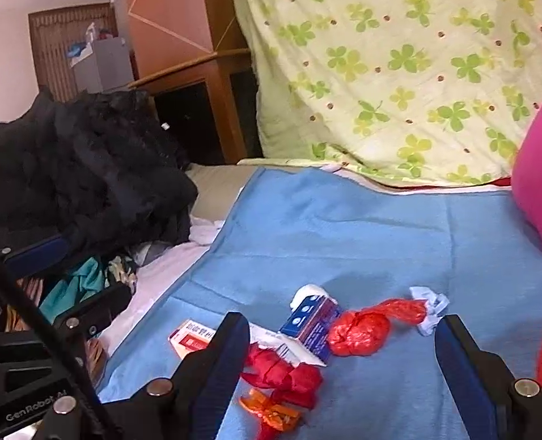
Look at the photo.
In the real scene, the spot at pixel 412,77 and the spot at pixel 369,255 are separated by 0.645 metres, point to point.
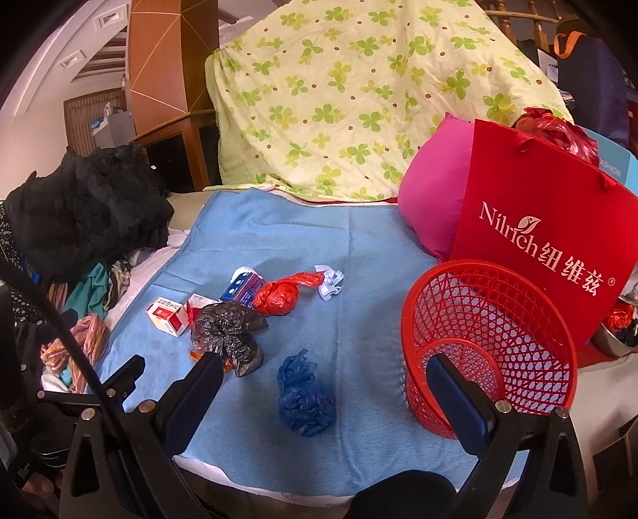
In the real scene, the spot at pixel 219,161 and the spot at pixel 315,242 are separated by 0.838 metres, point to point.
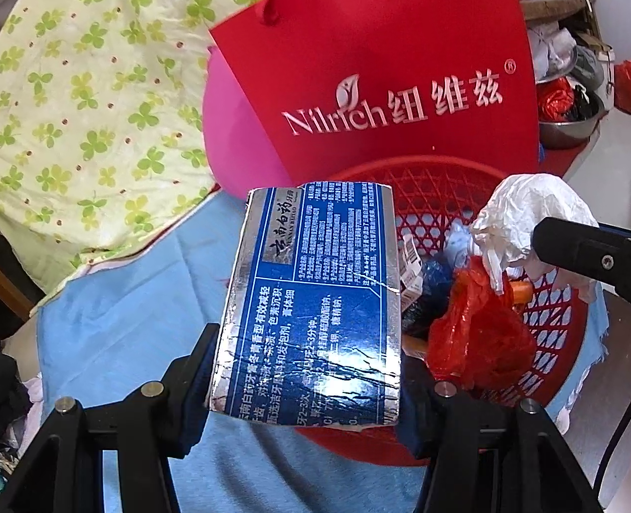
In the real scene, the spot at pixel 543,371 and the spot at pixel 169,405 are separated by 0.187 metres, point to point.
